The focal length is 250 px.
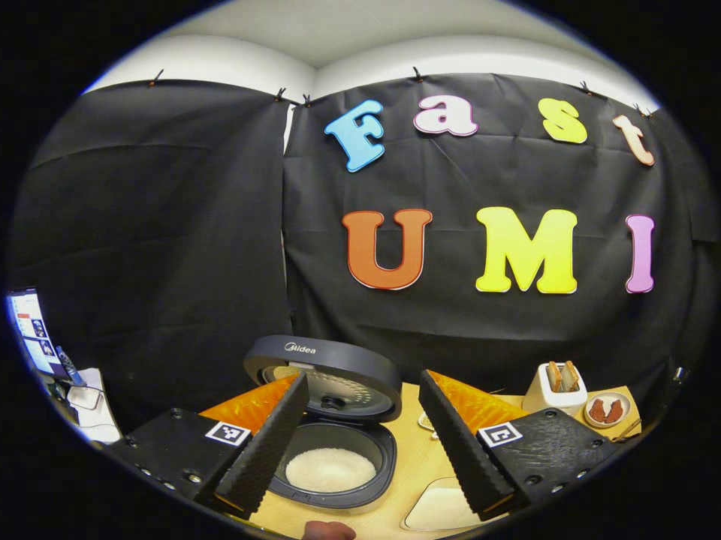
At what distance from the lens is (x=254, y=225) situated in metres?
0.81

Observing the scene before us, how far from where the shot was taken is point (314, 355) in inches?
9.11

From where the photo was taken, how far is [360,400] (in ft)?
1.04

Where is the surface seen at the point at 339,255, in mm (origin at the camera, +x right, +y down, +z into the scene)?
(-77, -59, 852)

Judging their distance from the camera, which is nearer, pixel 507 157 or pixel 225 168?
pixel 507 157

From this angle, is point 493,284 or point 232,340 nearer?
point 493,284

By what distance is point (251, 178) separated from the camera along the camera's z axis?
0.78 m

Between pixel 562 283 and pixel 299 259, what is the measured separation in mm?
939

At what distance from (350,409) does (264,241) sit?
0.73m

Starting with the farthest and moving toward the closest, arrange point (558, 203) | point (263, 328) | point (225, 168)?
point (263, 328) → point (225, 168) → point (558, 203)

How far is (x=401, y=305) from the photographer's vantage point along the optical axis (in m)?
0.77

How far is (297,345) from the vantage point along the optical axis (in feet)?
0.80

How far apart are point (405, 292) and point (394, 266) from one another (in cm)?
10.5

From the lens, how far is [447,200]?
2.288ft

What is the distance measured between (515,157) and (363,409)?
0.88m

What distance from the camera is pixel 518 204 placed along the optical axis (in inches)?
23.83

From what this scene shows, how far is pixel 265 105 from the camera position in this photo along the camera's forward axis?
0.74m

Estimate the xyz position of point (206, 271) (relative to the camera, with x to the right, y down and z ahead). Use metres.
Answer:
(-0.514, 0.003, 0.684)

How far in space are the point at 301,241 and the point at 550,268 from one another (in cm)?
88.3

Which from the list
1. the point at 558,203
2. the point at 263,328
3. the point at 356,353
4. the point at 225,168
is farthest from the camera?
the point at 263,328

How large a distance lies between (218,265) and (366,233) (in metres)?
0.53

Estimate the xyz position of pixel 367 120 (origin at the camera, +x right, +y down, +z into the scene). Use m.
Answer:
(0.017, -0.654, 0.755)

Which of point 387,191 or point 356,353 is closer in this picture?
point 356,353
